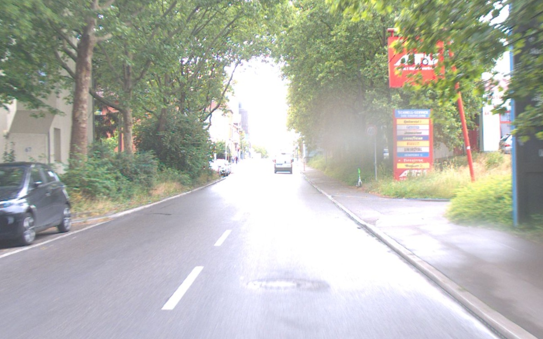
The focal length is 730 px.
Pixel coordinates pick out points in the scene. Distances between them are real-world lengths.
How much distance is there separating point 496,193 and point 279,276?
327 inches

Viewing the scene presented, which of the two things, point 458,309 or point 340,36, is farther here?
point 340,36

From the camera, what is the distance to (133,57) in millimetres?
31582

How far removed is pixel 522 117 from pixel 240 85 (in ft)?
165

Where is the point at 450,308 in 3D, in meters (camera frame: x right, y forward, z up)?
(1.94, 7.81, -1.43)

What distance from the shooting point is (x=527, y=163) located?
14.6 metres

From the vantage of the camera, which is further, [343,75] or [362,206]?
[343,75]

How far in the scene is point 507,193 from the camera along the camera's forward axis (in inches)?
646

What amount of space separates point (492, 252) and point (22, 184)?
8691mm

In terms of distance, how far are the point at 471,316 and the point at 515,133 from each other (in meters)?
6.99

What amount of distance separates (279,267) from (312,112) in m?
47.6

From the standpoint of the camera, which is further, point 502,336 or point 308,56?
point 308,56

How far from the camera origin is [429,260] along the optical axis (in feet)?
36.2

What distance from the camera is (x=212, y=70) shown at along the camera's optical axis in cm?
5141

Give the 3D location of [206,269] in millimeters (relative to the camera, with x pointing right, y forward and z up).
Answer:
(-947, 10729, -1399)

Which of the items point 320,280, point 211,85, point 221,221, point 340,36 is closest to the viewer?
point 320,280

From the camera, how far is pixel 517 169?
14781 mm

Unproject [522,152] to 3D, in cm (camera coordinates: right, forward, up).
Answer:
(512, 1460, 32)

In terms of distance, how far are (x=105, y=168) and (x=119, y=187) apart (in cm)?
217

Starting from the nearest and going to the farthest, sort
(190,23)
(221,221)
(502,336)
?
1. (502,336)
2. (221,221)
3. (190,23)

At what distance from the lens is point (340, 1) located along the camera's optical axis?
11.6 meters

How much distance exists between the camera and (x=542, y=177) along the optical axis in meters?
14.7

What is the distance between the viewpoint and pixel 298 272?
1036 cm
